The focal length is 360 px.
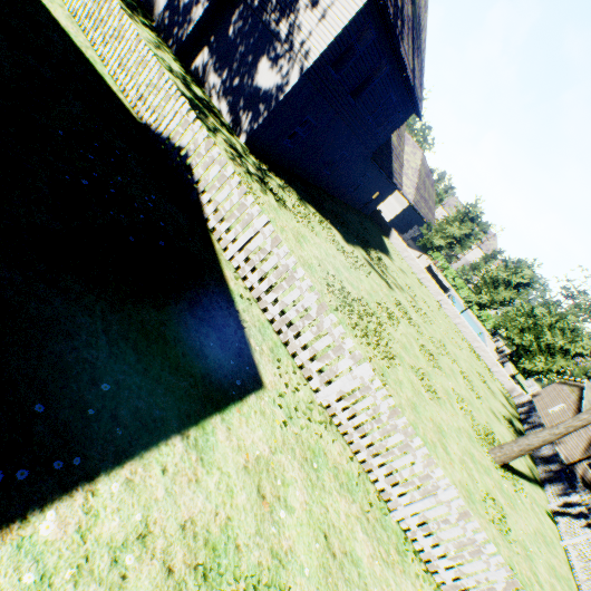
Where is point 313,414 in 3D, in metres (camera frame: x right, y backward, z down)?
(0.34, -6.62, 2.22)

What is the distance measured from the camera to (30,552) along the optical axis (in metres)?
2.63

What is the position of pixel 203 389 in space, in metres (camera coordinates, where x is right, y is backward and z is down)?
(-1.29, -4.94, 1.32)

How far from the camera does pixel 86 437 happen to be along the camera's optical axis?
11.2 feet

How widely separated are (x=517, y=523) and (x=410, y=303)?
479 inches

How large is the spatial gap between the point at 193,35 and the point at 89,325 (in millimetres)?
16061

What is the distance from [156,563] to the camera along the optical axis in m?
3.21

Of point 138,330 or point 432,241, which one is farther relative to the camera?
point 432,241

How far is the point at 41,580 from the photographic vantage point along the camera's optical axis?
2582 millimetres

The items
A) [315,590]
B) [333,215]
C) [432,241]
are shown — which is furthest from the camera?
[432,241]

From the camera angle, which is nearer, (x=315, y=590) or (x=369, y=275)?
(x=315, y=590)

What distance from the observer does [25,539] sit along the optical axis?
8.70ft

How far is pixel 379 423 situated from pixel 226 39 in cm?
1620

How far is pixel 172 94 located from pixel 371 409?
808 cm

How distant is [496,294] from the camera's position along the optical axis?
104 feet

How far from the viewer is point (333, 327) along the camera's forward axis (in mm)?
10017

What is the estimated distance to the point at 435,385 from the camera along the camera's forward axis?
1433 cm

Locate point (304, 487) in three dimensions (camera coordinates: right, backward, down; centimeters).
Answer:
(14, -525, 286)

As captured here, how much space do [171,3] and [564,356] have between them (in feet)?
118

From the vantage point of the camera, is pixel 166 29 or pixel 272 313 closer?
pixel 272 313

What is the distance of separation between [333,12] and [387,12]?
1891mm

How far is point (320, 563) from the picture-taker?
15.1 ft

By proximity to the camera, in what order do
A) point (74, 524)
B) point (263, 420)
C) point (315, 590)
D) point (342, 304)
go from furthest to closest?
1. point (342, 304)
2. point (263, 420)
3. point (315, 590)
4. point (74, 524)
